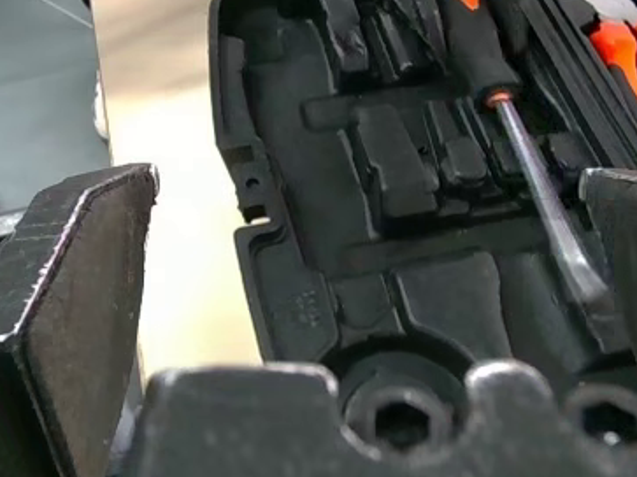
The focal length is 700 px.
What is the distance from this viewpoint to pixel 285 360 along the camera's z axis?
21.8cm

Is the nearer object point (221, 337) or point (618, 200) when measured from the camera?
point (618, 200)

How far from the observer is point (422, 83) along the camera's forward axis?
296 millimetres

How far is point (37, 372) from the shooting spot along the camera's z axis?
0.062 m

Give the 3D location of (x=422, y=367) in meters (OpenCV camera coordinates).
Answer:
(0.033, 0.040, 0.223)

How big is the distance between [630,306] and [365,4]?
0.246m

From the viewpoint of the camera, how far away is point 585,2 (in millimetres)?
302

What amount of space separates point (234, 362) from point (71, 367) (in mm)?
172

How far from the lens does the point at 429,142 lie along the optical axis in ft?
0.889

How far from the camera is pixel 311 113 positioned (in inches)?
11.35

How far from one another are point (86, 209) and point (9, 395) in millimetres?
22

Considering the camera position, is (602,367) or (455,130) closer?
(602,367)

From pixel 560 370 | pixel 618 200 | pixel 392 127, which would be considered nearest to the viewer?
pixel 618 200

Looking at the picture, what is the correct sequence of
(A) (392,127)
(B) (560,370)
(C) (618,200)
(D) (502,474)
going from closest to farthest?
(D) (502,474), (C) (618,200), (B) (560,370), (A) (392,127)

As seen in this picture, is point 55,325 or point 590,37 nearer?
point 55,325

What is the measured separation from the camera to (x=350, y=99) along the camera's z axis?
11.53 inches

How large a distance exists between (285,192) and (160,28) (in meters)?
0.119

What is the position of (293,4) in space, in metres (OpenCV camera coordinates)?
(-0.011, -0.108, 0.312)

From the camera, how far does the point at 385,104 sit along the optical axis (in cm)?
27.2

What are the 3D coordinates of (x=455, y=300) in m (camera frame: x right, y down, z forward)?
(0.045, 0.020, 0.228)

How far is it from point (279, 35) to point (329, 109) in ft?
0.156

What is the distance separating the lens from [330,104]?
291 millimetres

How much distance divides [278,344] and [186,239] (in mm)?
64
